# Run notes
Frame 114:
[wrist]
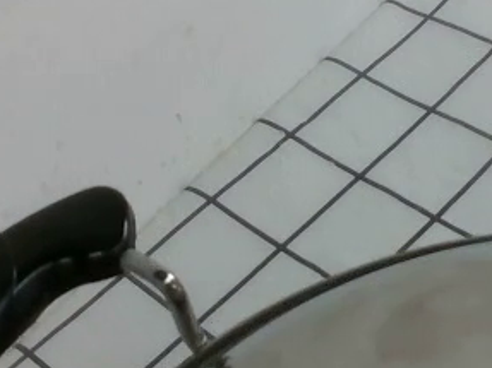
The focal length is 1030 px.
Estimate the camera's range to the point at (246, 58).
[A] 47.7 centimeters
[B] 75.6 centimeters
A
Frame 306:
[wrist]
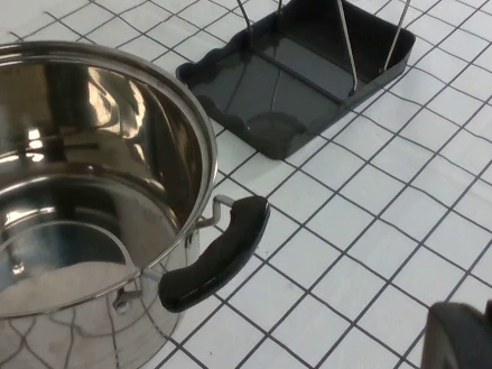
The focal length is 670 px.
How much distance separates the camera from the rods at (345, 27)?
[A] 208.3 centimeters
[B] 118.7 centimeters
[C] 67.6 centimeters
C
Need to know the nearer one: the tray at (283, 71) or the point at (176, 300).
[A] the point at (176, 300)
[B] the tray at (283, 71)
A
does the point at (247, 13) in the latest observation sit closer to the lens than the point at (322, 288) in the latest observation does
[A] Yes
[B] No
B
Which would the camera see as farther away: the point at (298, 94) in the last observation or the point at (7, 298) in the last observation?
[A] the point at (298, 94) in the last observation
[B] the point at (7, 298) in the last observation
A
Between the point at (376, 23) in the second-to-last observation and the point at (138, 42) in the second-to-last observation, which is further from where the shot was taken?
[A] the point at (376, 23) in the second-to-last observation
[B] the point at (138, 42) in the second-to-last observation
A
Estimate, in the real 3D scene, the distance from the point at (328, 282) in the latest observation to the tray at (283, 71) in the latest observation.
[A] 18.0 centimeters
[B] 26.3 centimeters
B
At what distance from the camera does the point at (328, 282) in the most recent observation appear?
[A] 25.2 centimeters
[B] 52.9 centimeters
B
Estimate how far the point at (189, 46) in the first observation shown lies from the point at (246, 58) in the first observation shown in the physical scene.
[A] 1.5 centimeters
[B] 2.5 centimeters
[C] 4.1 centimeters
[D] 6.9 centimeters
C
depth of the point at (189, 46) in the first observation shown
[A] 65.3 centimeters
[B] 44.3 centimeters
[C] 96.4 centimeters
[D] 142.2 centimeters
B
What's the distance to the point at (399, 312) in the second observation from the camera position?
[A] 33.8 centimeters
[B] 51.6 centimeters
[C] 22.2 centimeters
B
